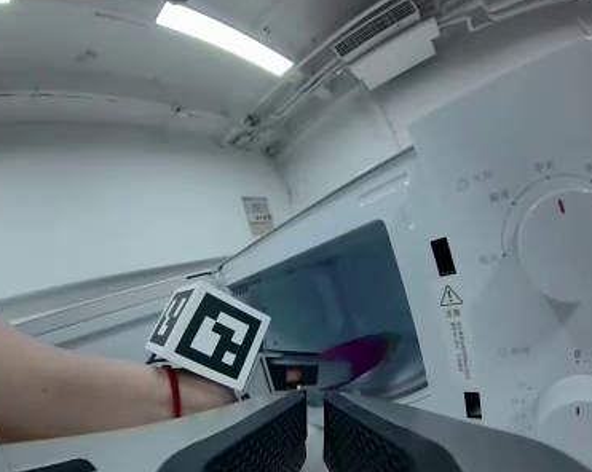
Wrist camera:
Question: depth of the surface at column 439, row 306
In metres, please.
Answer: 0.129 m.

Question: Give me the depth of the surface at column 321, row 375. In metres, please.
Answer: 0.210 m.

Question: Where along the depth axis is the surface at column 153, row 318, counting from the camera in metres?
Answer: 0.294 m.

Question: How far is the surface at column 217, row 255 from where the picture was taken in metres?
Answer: 2.619 m.

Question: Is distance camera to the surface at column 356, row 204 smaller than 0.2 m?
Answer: Yep.

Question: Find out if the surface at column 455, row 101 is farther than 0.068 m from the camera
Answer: Yep.

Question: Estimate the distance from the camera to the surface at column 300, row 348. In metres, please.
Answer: 0.425 m.

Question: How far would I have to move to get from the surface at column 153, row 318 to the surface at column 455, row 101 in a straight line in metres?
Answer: 0.372 m.

